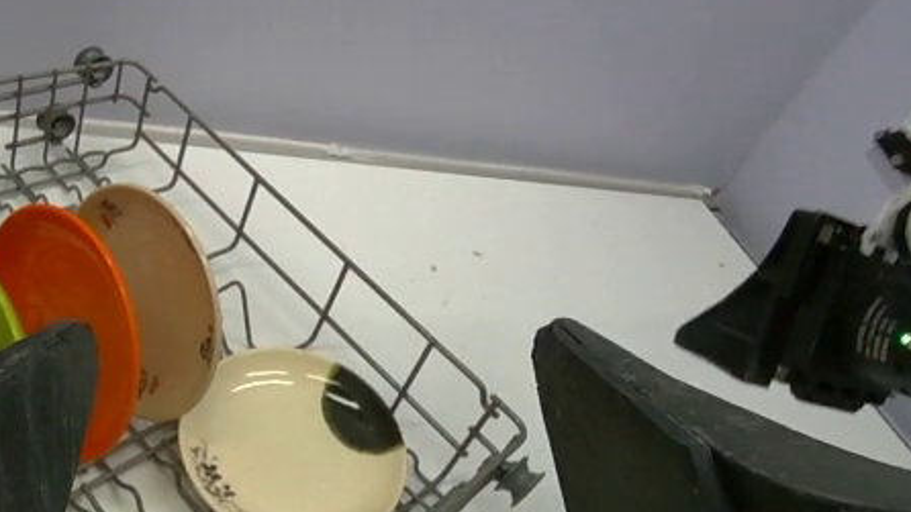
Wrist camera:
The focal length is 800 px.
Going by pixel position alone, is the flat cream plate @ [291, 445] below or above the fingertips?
The flat cream plate @ [291, 445] appears below the fingertips in the shot.
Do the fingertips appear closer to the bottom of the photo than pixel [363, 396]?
No.
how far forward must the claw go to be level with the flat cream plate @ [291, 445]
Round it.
It's 15 cm.
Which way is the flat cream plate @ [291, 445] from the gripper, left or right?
I'm going with left.
